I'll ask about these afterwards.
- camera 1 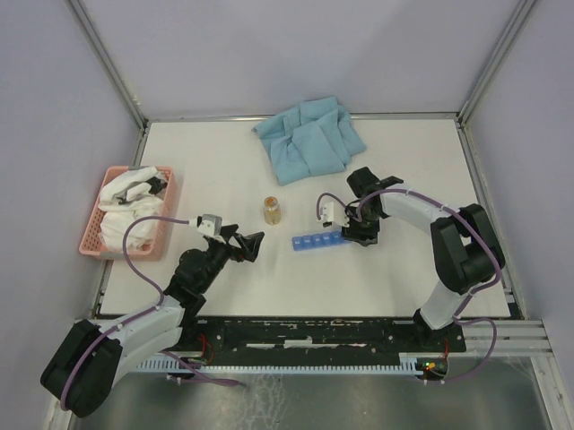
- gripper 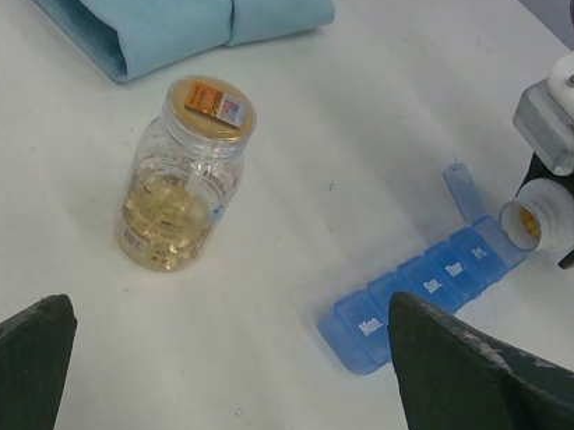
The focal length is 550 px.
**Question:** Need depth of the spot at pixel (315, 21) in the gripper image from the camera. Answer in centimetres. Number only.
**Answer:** 46.6

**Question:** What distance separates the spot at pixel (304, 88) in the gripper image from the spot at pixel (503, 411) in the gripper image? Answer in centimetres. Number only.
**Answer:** 37.3

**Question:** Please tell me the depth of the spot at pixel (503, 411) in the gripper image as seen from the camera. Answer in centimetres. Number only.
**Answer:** 8.8

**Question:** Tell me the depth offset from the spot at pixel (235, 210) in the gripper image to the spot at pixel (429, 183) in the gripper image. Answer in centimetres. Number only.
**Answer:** 9.9

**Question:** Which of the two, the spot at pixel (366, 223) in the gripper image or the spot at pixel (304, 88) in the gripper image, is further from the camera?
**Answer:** spot at pixel (304, 88) in the gripper image

